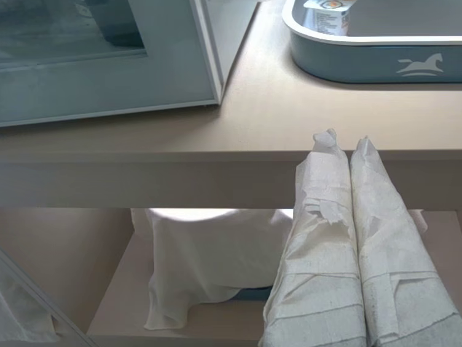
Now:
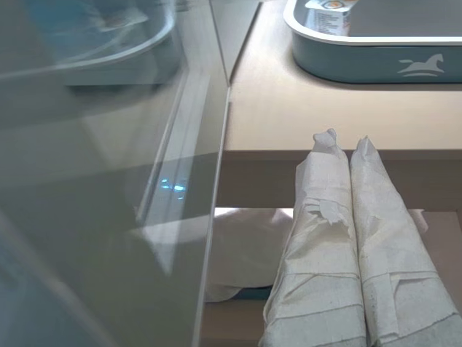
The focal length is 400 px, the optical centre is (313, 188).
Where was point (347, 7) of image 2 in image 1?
[346, 7]
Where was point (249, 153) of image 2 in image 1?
[247, 154]
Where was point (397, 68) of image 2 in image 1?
[396, 68]
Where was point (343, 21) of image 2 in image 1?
[342, 20]
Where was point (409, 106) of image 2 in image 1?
[408, 106]
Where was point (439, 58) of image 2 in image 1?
[438, 57]
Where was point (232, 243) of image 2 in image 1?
[231, 244]
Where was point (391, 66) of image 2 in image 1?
[390, 66]
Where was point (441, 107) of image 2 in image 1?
[440, 107]
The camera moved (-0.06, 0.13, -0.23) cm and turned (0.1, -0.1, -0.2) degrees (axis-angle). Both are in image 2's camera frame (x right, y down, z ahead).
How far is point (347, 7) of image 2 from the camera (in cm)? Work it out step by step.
Match in image 1: (346, 7)
Lens distortion: small
Without the rotation = (346, 7) rotated by (-0.1, 0.1, 0.2) degrees = (347, 8)
Shift in y = 8 - 7 = 1 px, too small to triangulate
Depth by eye ≈ 53.3 cm
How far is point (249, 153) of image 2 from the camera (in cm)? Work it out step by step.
Match in image 1: (247, 154)
Lens distortion: small
Without the rotation = (247, 154) rotated by (-0.1, 0.1, 0.2) degrees = (248, 154)
Shift in x = 248 - 249 = -1 px, too small to triangulate
Depth by eye ≈ 43.9 cm
